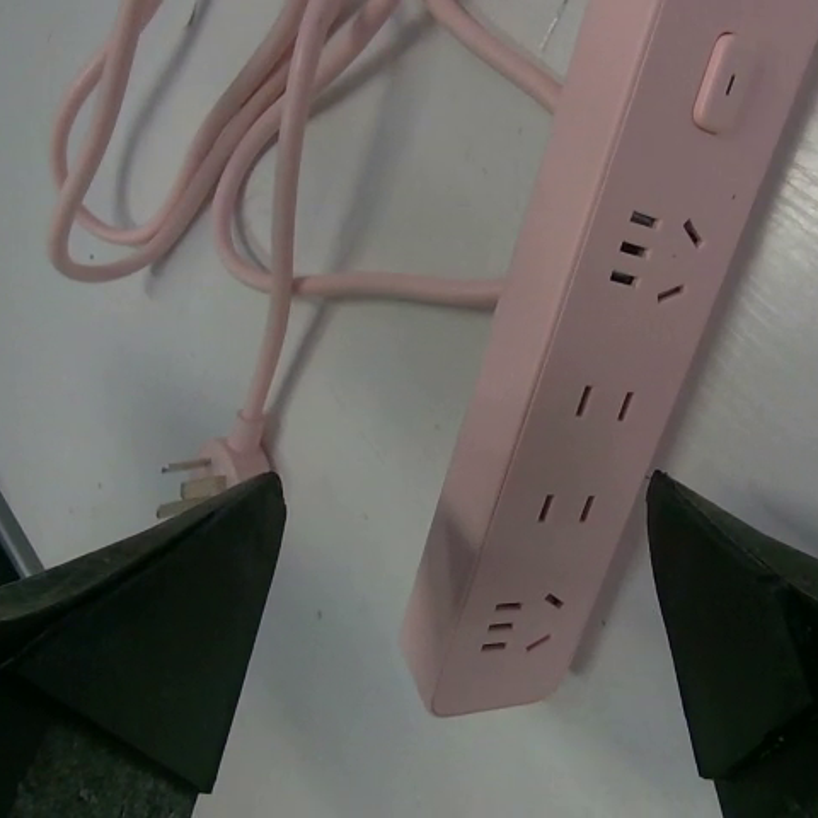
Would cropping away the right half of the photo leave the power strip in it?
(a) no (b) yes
(a)
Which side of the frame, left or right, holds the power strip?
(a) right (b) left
(a)
